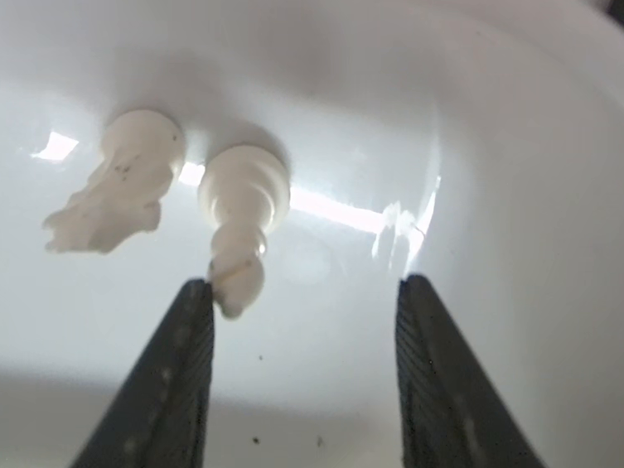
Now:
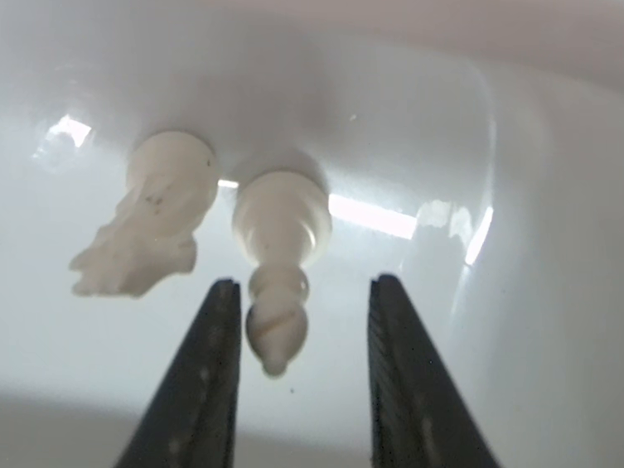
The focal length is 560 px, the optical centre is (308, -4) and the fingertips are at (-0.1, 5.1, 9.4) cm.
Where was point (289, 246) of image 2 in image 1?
[249, 209]
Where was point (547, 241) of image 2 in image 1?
[486, 204]
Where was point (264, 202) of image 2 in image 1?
[227, 173]
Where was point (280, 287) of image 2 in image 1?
[238, 243]
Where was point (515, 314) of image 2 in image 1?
[462, 273]
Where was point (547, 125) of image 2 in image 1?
[482, 94]
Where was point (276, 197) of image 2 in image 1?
[238, 168]
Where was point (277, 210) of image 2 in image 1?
[238, 179]
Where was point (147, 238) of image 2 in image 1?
[114, 201]
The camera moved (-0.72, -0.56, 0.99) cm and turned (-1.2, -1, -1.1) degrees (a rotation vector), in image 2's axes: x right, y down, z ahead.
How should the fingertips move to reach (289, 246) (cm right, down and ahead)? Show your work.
In image 1: (249, 209)
Lens distortion: small
Without the rotation = (249, 209) rotated by (1.2, 1, 1.1) degrees = (255, 194)
Parallax in y = 194 - 246 = -52 px
Pixels from centre = 194 - (-4) = 198 px
Depth = (focal length * move down - pixels from centre * move ahead) / parallax = (560 * (-0.56) - 198 * 0.99) / (-52) = (-313.6 - 196.02) / (-52) = -509.62 / (-52) = 9.8 cm
Right of the camera: about -0.3 cm
Down from the camera: about 4.1 cm
Offset = (right, down, depth) - fingertips = (-0.3, 4.1, 9.8) - (-0.1, 5.1, 9.4) = (-0.2, -1.0, 0.4) cm
Between the fingers? maybe
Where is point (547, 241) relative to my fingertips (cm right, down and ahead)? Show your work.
In image 1: (486, 204)
Lens distortion: small
Without the rotation = (486, 204) rotated by (1.2, 1, 1.1) degrees = (492, 195)
Parallax in x = 492 - 547 = -55 px
Pixels from centre = 492 - 308 = 184 px
Depth = (focal length * move right - pixels from centre * move ahead) / parallax = (560 * (-0.72) - 184 * 0.99) / (-55) = (-403.2 - 182.16) / (-55) = -585.36 / (-55) = 10.6 cm
Right of the camera: about 4.5 cm
Down from the camera: about 4.4 cm
Offset = (right, down, depth) - fingertips = (4.5, 4.4, 10.6) - (-0.1, 5.1, 9.4) = (4.6, -0.7, 1.2) cm
Between the fingers? maybe
